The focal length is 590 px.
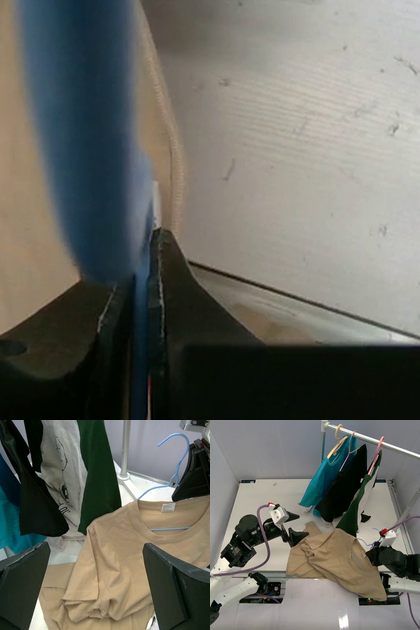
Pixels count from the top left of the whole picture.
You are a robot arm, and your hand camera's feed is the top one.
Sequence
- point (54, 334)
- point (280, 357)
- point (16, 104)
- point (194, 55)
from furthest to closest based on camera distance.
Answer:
point (194, 55)
point (16, 104)
point (54, 334)
point (280, 357)

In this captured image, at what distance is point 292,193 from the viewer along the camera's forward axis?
1.114 ft

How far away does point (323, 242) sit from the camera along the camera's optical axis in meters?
0.337

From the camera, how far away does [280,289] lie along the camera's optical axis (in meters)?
0.340

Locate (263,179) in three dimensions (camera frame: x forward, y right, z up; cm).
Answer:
(34.2, 3.1, 1.8)

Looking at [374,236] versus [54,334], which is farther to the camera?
[374,236]

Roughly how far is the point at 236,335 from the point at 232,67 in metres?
0.280

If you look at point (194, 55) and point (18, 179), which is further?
point (194, 55)

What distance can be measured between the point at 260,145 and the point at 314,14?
82mm

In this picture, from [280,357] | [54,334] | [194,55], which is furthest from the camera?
[194,55]

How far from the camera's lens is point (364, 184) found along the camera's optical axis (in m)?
0.333

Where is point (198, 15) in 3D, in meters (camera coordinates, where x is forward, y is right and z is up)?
(0.348, -0.007, 0.117)

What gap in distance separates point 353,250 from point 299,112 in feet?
0.274

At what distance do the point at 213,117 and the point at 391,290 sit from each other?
140mm

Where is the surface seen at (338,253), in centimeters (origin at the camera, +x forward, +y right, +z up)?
(33.5, 7.2, -2.4)

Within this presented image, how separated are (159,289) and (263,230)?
0.792 ft

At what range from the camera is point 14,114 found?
0.322 metres

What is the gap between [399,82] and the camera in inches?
13.00

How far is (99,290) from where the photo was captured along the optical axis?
0.102 meters

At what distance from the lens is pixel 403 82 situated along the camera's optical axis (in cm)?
33.0

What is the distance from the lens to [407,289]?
0.329m

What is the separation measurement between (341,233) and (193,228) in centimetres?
8.5

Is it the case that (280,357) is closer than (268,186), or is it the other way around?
(280,357)
